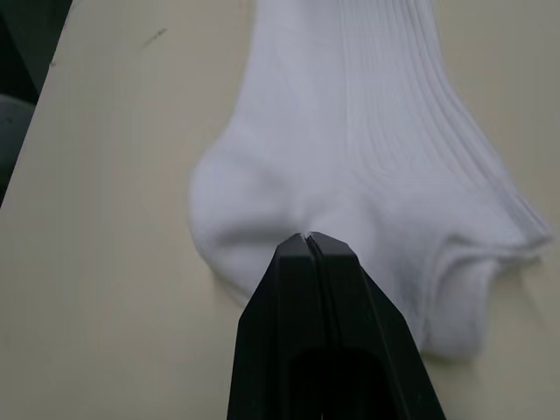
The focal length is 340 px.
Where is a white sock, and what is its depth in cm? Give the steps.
Position in the image: (351, 142)
Opposite edges: (232, 119), (526, 204)
Apparent span = sqrt((526 - 232)**2 + (204 - 119)**2) = 306 px
True span ~ 10.3 cm
Distance from the camera = focal length * true span / apparent span = 340 * 10.3 / 306 = 11.4 cm
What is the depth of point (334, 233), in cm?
10.5
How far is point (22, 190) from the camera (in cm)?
11.5
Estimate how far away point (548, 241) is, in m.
0.102
